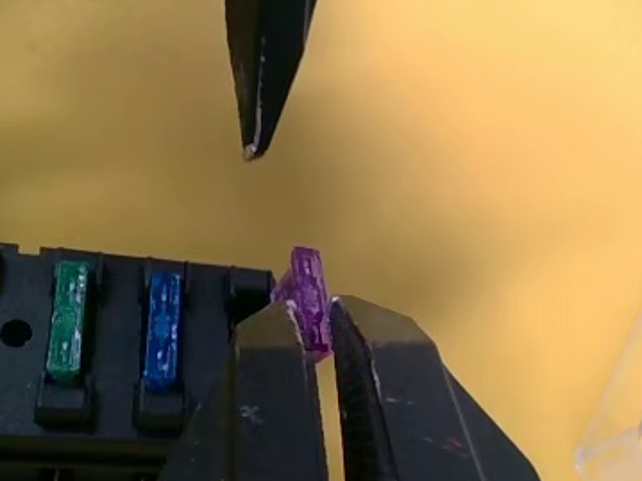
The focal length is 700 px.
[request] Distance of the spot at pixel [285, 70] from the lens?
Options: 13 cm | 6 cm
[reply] 13 cm
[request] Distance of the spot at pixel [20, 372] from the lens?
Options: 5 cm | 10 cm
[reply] 10 cm
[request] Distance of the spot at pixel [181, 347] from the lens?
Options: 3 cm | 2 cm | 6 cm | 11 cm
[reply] 11 cm
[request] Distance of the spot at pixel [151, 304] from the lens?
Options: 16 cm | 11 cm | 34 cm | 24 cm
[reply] 11 cm
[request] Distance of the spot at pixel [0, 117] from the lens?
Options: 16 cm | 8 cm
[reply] 16 cm
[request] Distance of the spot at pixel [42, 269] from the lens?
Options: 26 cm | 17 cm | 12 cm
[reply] 12 cm
